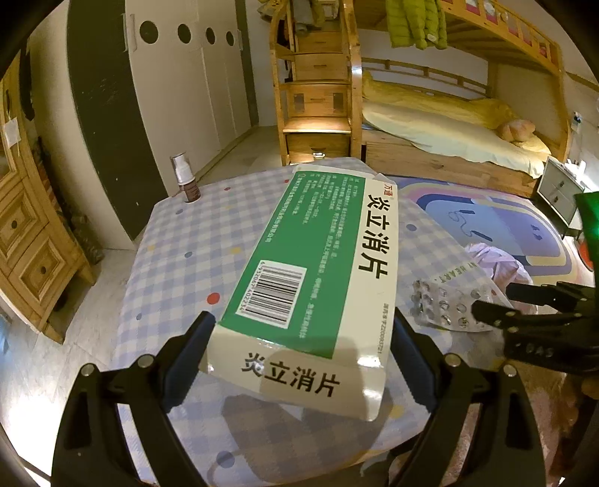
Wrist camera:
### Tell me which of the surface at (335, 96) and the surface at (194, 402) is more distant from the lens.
the surface at (335, 96)

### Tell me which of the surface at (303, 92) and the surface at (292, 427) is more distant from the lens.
the surface at (303, 92)

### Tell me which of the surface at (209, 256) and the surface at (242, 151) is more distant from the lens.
the surface at (242, 151)

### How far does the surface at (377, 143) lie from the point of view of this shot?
It's about 118.2 cm away.

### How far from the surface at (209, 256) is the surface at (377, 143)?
Close to 125.1 cm.

